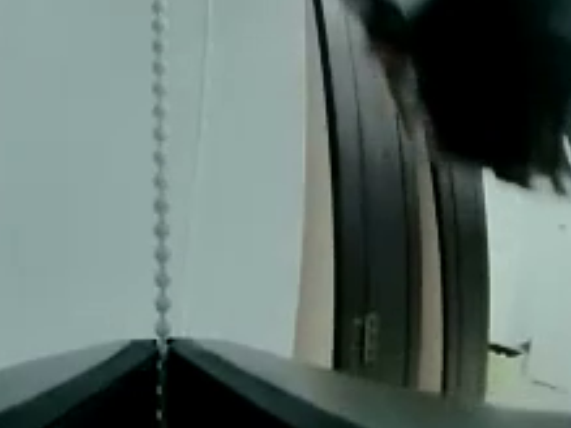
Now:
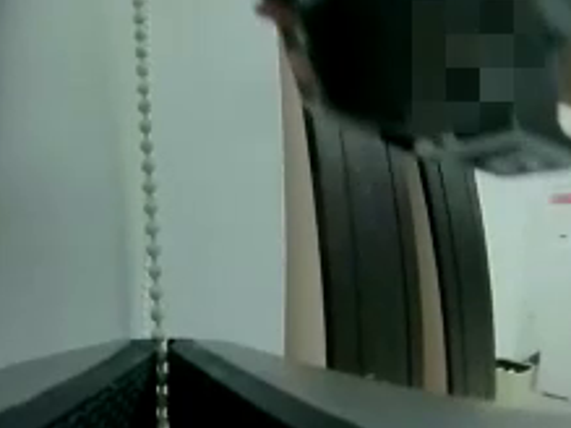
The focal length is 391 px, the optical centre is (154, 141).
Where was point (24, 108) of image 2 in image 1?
[76, 44]
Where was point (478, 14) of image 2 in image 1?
moved
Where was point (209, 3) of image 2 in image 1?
out of view
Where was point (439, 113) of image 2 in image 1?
moved
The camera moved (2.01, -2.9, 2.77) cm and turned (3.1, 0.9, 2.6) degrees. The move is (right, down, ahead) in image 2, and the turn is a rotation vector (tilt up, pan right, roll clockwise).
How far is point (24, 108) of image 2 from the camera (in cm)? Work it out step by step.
Same point in image 1: (76, 44)
Lens distortion: small
Without the rotation = (76, 44) rotated by (-3.1, -0.9, -2.6) degrees = (67, 70)
Shift in x = 67 - 24 = 43 px
Pixels from centre = 67 - 154 = -87 px
Depth = (focal length · move right - pixels from centre · move ahead) / shift = (391 · 2.01 - (-87) · 2.77) / 43 = (785.91 - (-240.99)) / 43 = 1026.9 / 43 = 23.9 cm
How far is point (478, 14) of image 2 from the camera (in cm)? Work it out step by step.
Same point in image 1: it moved, so can't triangulate
Depth ≈ 12.5 cm
